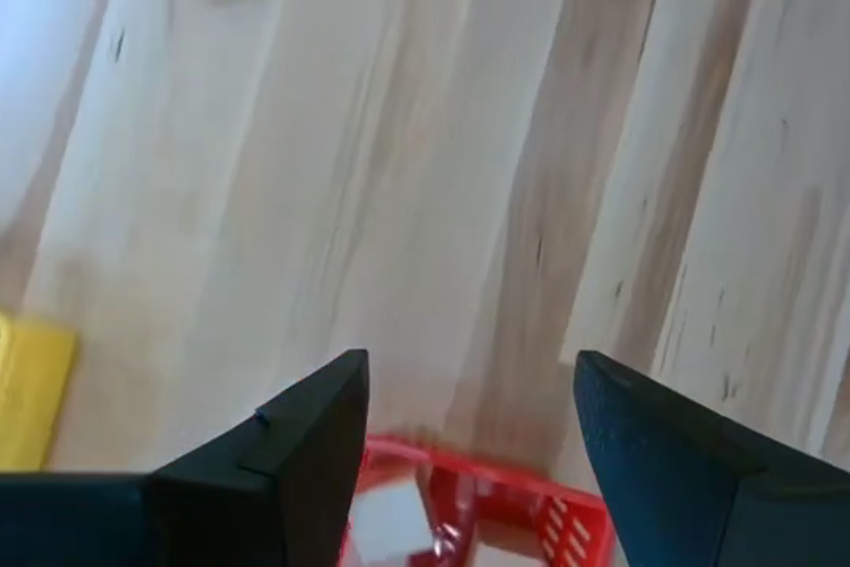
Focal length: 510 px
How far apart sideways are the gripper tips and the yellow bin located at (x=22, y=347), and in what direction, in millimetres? Should be 182 mm left.
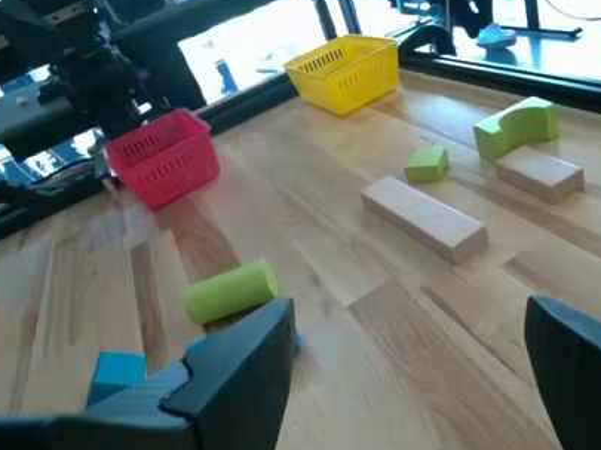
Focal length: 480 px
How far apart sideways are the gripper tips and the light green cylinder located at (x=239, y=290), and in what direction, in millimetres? Should be 100 mm left.
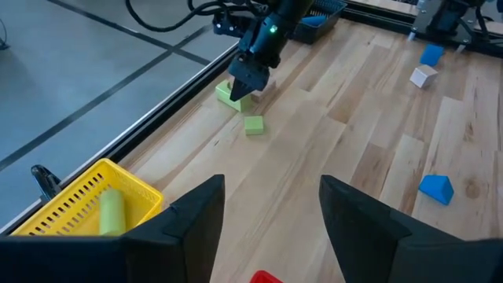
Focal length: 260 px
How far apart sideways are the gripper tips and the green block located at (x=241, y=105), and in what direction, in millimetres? Should be 33 mm left.
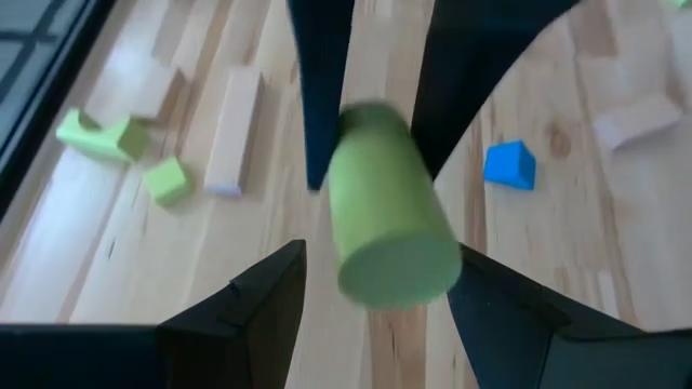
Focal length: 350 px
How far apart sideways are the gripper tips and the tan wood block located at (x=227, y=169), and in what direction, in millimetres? Should be 116 mm left.
